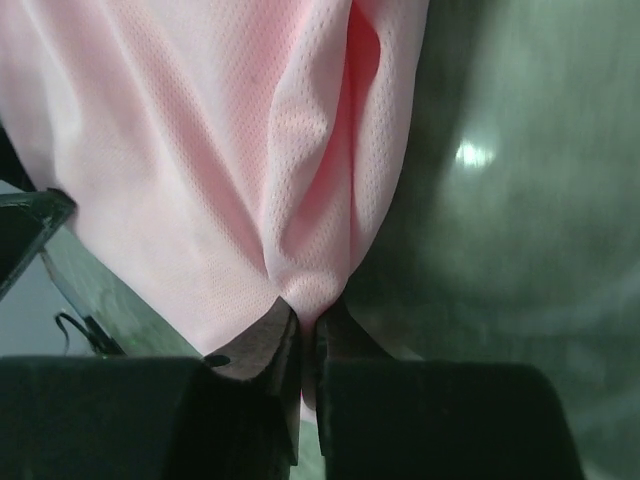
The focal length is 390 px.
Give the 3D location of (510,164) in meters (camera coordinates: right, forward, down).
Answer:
(0.040, 0.087, -0.016)

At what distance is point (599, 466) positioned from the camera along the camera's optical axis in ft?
0.34

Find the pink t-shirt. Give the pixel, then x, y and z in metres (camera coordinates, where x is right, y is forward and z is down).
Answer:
(200, 150), at (-0.043, 0.133, -0.030)

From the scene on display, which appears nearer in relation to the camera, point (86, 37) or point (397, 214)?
point (397, 214)

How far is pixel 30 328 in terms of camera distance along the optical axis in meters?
0.75

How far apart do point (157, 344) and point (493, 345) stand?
0.36m

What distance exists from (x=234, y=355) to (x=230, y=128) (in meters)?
0.07

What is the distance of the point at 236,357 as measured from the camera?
0.245 feet

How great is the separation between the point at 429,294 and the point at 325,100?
0.210 feet

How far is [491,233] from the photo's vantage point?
9.7 cm

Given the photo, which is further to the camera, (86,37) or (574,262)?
(86,37)

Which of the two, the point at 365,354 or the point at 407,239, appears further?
the point at 407,239

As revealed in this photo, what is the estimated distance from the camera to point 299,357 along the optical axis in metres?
0.08

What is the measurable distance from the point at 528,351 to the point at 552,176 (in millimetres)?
48

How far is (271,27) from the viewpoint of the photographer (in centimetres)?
9.9

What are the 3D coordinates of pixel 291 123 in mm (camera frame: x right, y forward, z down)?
(-9, 96, -28)

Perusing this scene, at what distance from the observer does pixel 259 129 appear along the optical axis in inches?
4.56

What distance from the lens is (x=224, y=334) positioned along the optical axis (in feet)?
0.56
